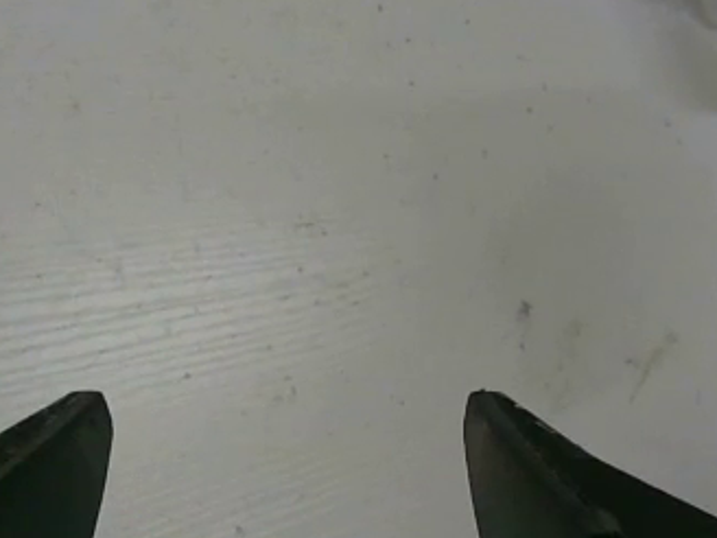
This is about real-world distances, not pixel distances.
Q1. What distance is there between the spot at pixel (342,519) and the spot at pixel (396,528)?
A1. Going straight from the spot at pixel (342,519) to the spot at pixel (396,528) covers 2.5 cm.

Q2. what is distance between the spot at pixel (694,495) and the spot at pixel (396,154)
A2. distance from the spot at pixel (694,495) to the spot at pixel (396,154) is roughly 22.8 cm

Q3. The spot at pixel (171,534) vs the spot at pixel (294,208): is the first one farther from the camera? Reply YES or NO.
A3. NO

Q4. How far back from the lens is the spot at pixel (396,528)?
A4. Along the camera's viewing axis, the spot at pixel (396,528) is 34.0 cm out.

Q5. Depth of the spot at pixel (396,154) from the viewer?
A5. The spot at pixel (396,154) sits 39.5 cm from the camera.

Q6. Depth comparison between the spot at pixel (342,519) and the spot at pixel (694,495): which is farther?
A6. Of the spot at pixel (342,519) and the spot at pixel (694,495), the camera is farther from the spot at pixel (694,495).

